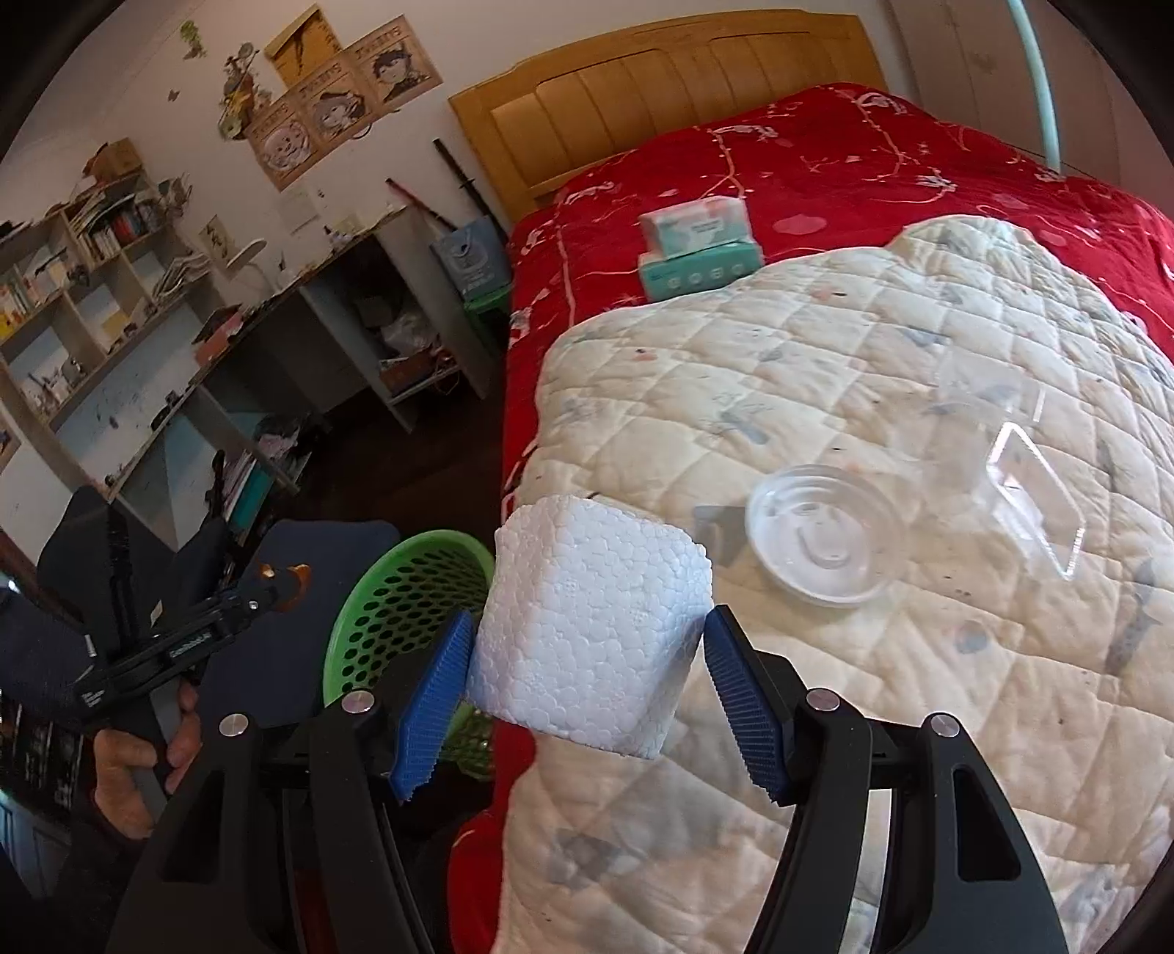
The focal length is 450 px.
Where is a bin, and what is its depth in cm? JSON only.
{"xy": [412, 602], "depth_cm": 55.0}
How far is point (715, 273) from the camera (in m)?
0.489
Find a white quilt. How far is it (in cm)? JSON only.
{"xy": [918, 353], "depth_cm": 29.1}
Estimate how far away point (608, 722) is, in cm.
10.1
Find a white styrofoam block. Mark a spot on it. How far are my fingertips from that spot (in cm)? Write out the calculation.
Where the fingertips would meet: pixel (589, 624), depth ≈ 12.9 cm
White styrofoam block: pixel (595, 624), depth ≈ 10.7 cm
Ahead = object depth - fingertip depth = 10.7 - 12.9 = -2.2 cm
Right of the fingertips ≈ 0.1 cm
Down from the fingertips ≈ -0.6 cm
Total distance = √(ahead² + right² + down²) = √((-2.2)² + 0.1² + (-0.6)²) = 2.3 cm
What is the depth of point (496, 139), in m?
1.212
